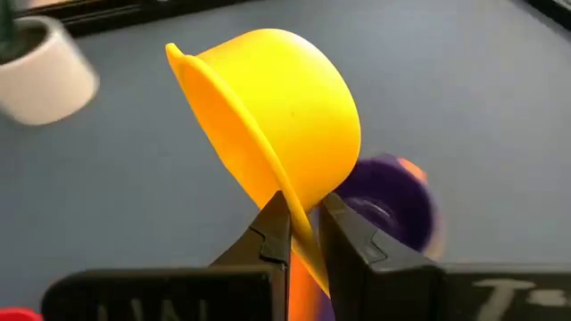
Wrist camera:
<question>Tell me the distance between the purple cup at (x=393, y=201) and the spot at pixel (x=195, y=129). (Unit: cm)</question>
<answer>22 cm</answer>
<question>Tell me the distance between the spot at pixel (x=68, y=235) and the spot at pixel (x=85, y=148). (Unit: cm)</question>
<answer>10 cm</answer>
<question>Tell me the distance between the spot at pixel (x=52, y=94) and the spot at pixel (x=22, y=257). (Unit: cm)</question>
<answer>17 cm</answer>
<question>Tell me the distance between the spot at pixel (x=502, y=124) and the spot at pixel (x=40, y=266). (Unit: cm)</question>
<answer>46 cm</answer>
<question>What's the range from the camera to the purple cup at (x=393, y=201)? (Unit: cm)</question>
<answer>21 cm</answer>
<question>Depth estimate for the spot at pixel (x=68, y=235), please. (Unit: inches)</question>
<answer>10 in</answer>
